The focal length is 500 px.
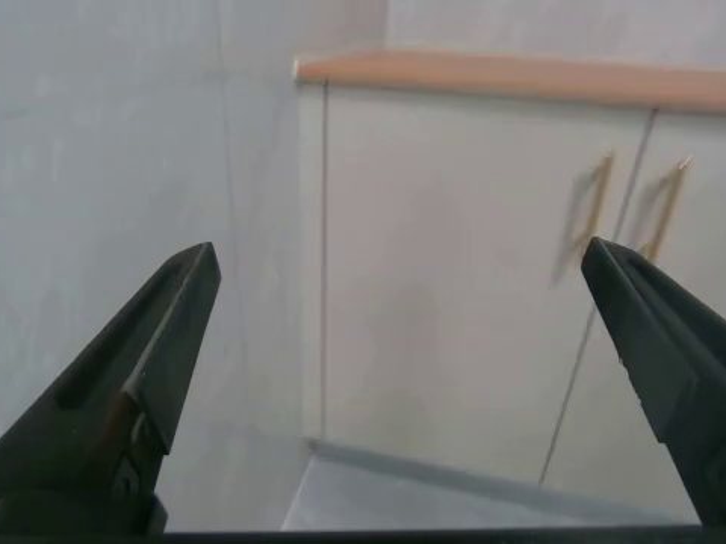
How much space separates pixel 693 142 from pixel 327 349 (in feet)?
1.89

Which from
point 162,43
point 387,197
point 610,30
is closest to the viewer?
point 162,43

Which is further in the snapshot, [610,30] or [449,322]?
[610,30]

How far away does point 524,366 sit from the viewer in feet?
2.46

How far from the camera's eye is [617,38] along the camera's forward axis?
1.02 meters

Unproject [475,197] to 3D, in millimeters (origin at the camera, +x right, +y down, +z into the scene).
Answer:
(149, -98, 653)

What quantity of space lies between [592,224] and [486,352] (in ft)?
0.80

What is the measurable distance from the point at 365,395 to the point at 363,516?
258mm

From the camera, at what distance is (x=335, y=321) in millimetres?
788

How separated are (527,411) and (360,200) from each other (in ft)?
1.40

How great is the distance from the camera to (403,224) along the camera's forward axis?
692 mm

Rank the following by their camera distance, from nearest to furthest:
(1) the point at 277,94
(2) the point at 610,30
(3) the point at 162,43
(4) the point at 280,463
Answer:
1. (3) the point at 162,43
2. (1) the point at 277,94
3. (4) the point at 280,463
4. (2) the point at 610,30

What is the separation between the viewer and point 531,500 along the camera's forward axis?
873 mm

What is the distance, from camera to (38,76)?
293 millimetres

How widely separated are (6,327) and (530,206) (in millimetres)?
563

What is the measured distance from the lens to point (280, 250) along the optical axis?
0.66 m

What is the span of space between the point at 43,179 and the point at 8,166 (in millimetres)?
23

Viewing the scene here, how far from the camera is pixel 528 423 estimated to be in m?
0.79

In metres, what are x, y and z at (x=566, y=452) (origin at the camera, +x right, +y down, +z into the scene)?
(0.333, 0.295, 0.802)

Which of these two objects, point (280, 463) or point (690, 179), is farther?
point (280, 463)

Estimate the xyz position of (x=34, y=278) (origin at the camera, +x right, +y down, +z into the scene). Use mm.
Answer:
(-204, 4, 310)

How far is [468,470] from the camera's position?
86.2cm
